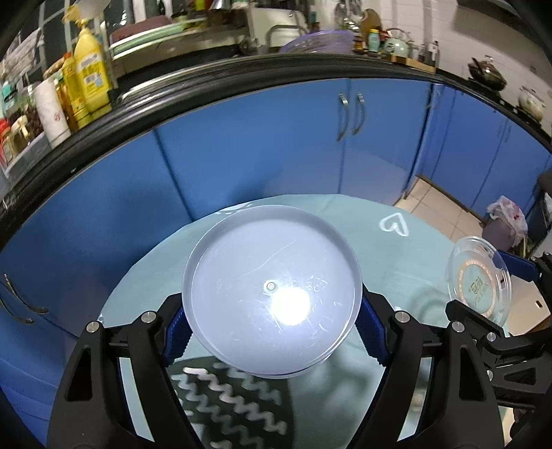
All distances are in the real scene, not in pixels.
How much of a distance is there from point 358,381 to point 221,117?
33.3 centimetres

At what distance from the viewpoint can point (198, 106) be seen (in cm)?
22.2

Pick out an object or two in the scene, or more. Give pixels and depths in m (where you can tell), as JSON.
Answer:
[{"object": "lid", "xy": [477, 280]}, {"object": "blue paper bowl", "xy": [272, 290], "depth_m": 0.074}]

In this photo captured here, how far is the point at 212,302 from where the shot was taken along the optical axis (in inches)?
2.85

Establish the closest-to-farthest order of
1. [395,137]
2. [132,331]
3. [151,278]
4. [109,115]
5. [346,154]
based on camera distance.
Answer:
[132,331], [109,115], [151,278], [346,154], [395,137]

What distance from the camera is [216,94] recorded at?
224mm

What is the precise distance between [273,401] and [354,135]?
52.6 centimetres

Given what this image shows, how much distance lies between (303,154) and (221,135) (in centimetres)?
17.5

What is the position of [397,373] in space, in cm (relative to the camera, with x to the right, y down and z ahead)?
(3.5, 4.4, 4.2)

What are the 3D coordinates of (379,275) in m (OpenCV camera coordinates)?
(0.118, 0.060, 0.216)

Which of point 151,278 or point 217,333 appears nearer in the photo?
point 217,333

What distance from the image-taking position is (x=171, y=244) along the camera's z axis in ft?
0.904

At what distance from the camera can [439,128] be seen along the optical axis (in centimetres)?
95.9

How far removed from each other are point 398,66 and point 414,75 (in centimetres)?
12.7

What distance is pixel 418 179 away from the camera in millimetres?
1280

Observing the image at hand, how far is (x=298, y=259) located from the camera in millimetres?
81

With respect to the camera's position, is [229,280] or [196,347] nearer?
[229,280]

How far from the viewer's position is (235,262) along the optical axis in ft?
0.269
